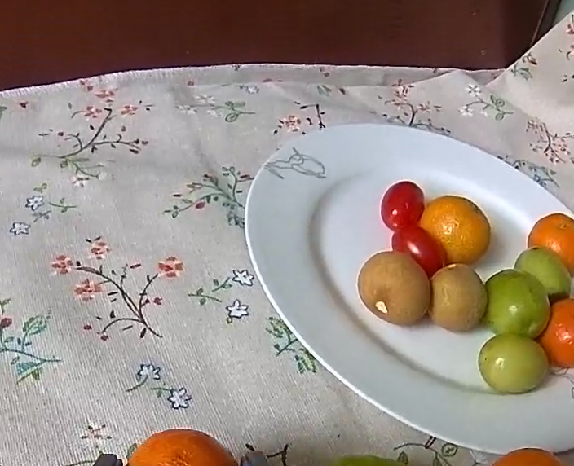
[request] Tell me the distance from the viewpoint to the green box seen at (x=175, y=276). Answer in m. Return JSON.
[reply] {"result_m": null}
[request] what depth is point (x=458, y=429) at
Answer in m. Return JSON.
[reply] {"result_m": 0.204}
